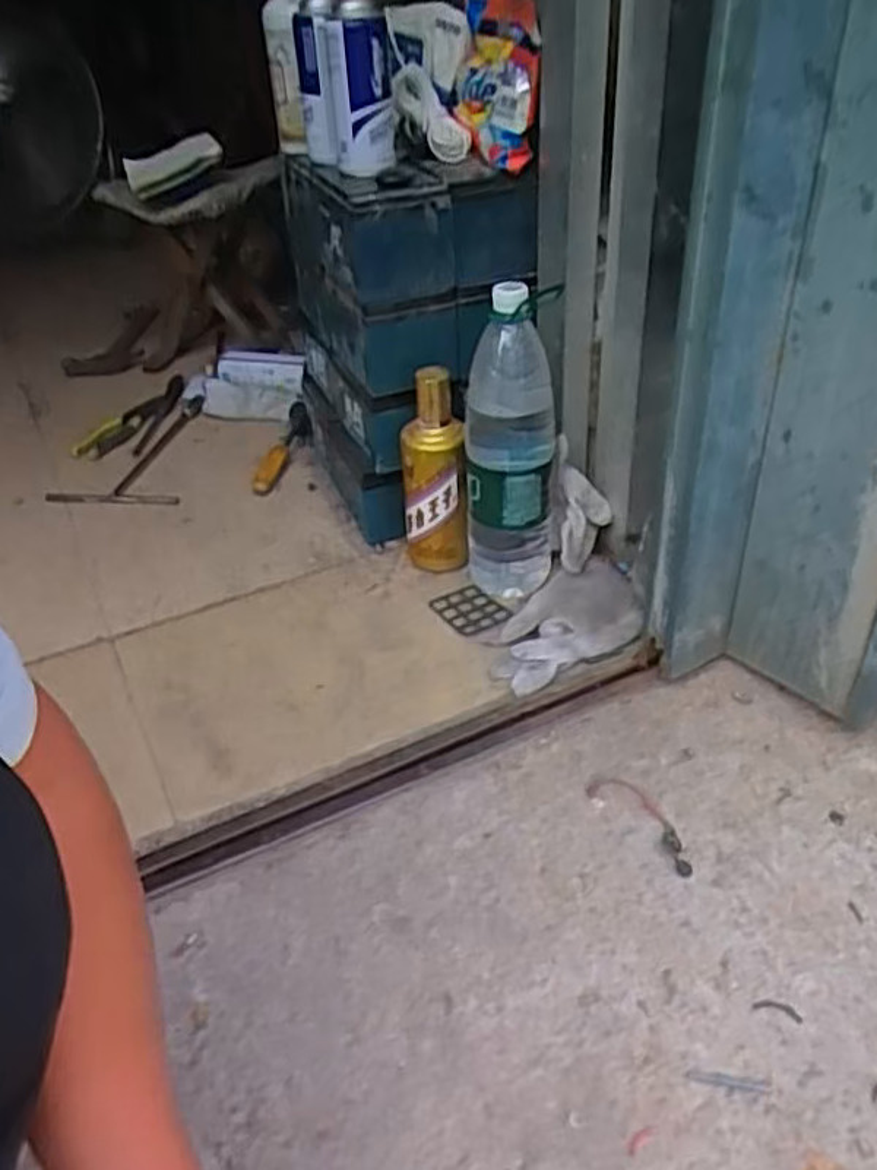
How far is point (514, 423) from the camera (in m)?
0.835
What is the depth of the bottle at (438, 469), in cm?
95.6
